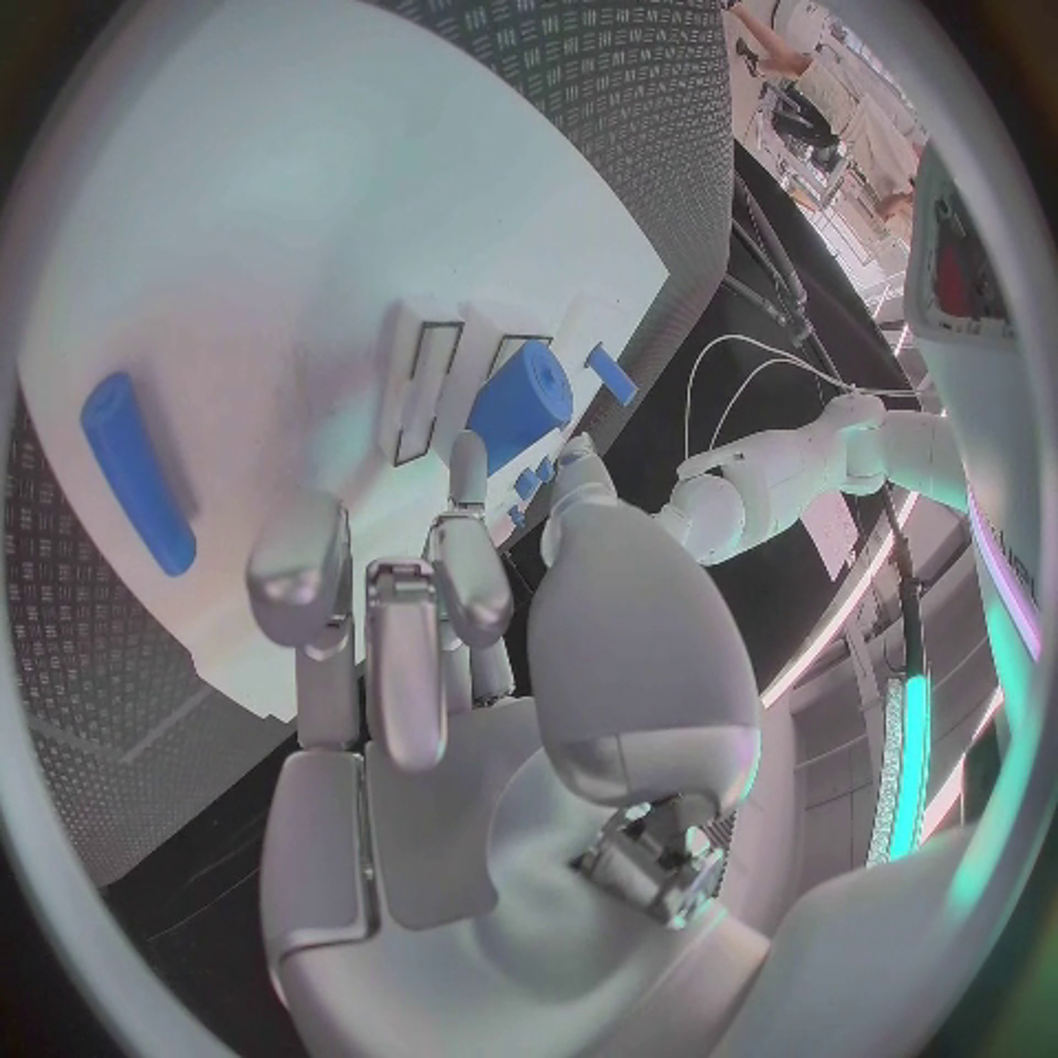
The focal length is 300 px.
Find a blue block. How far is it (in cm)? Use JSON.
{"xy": [600, 362], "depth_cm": 21.0}
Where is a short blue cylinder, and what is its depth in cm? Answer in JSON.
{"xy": [508, 397], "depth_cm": 11.4}
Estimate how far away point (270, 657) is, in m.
0.151
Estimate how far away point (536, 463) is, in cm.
30.6
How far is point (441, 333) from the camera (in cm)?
9.0
